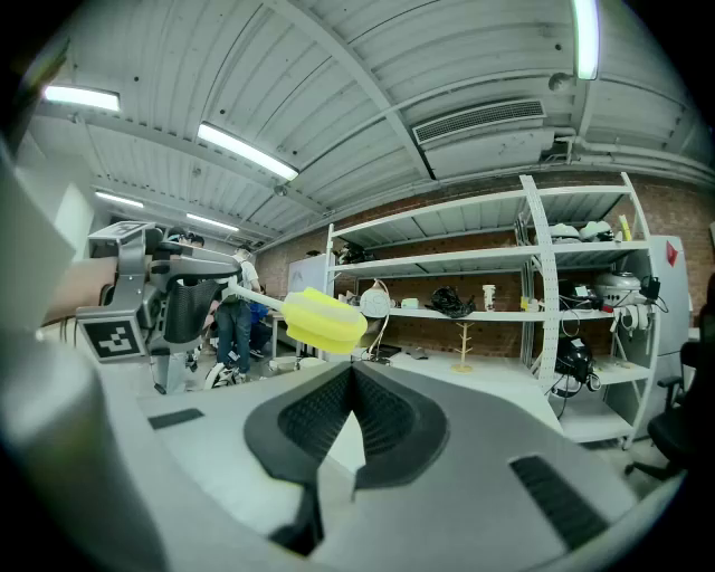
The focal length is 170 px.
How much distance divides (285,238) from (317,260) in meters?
2.23

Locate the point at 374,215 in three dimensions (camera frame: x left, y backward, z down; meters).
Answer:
(-0.299, -2.545, -1.029)

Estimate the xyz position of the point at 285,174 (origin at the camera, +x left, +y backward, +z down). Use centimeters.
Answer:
(87.9, -182.1, -132.1)

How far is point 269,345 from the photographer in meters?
2.85

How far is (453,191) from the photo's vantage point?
180.0 cm

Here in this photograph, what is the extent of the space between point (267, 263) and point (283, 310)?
531.3 cm

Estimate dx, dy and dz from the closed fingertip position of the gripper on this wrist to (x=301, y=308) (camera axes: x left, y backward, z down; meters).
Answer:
(0.048, -0.058, -0.024)

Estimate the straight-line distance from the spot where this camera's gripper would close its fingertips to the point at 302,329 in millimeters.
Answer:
79

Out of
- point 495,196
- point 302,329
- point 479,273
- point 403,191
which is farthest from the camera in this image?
point 403,191

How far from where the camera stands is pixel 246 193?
274.7 cm

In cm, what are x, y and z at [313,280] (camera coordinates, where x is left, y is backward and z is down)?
(63.1, -246.3, 0.9)

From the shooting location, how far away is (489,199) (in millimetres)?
984

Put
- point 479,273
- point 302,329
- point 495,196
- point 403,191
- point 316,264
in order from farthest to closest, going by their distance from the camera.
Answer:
point 316,264, point 403,191, point 479,273, point 495,196, point 302,329

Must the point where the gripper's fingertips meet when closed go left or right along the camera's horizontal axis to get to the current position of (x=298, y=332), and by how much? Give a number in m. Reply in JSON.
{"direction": "left", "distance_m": 0.054}

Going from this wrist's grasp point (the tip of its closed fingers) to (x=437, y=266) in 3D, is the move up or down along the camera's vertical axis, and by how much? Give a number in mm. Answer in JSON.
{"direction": "up", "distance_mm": 187}

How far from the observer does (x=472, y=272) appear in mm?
1541

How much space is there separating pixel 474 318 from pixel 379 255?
154.2cm

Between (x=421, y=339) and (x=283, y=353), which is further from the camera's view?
(x=283, y=353)

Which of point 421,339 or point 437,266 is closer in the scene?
point 437,266

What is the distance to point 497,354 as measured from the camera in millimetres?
1271

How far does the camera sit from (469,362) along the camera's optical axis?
1194 millimetres

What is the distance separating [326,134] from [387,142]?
721 millimetres

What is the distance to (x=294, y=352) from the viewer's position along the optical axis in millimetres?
3026

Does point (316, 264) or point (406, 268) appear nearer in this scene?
point (406, 268)

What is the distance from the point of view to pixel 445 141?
1268 millimetres

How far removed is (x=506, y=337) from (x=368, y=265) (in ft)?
5.05

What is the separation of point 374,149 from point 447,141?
0.90 m
